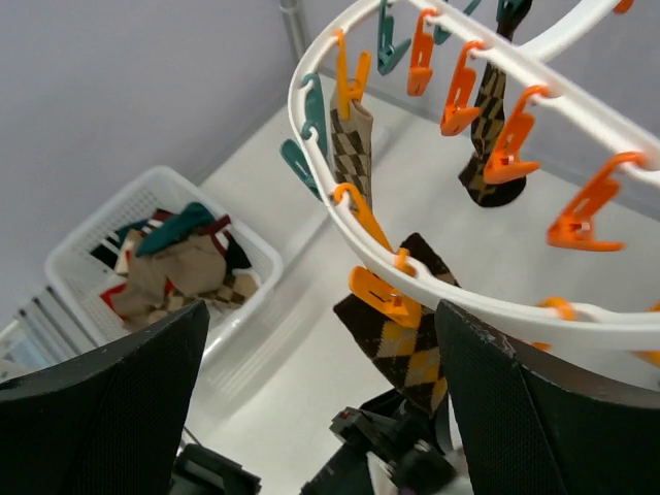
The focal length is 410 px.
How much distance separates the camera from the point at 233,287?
0.66 meters

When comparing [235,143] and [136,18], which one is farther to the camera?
[235,143]

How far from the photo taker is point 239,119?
0.91 meters

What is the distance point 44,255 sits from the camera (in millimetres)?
727

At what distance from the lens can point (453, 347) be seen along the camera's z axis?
0.419 feet

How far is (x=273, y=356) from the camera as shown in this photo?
630 mm

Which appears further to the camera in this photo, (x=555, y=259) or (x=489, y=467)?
(x=555, y=259)

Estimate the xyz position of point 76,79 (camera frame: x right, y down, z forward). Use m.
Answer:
(-0.391, -0.264, 0.617)

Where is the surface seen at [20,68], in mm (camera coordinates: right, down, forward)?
(-431, -254, 556)

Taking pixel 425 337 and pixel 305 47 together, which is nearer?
pixel 425 337

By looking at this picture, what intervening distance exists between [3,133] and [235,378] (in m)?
0.49

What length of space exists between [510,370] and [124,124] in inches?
30.84

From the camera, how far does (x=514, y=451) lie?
0.09 m

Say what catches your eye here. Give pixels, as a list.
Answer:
- orange plastic clip (384,294)
- white oval plastic hanger (485,304)

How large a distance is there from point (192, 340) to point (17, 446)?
0.240 ft

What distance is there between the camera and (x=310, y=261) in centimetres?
70.1

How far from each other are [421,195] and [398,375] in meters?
0.54

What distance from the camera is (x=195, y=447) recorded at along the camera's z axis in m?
0.25
